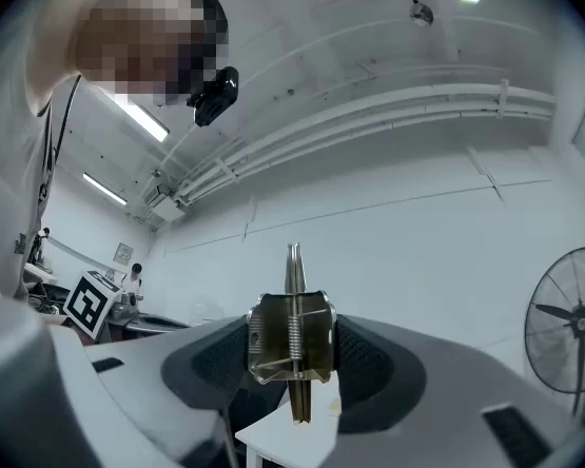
Determine whether the brassy metal spring clip at (275,338) is located at a distance greater than 0.4 feet from the camera. Answer yes or no. Answer: No
Determine whether the point at (159,168) is located at a distance greater than 5 feet from the camera. Answer yes or no. Answer: Yes
Determine whether the point at (239,117) is located at a distance greater than 16 feet from the camera. Answer yes or no. Answer: No
Determine whether the point at (319,132) is located at a distance greater than 9 feet from the camera. Answer yes or no. Answer: No
Determine whether the point at (367,109) is located at a distance greater than 7 feet from the camera. Answer yes or no. Answer: No
Determine whether the point at (431,291) is located at a distance greater than 1 foot from the camera. Answer yes or no. Answer: Yes
hey which is further back, the point at (223,207) or the point at (340,218) Answer: The point at (223,207)
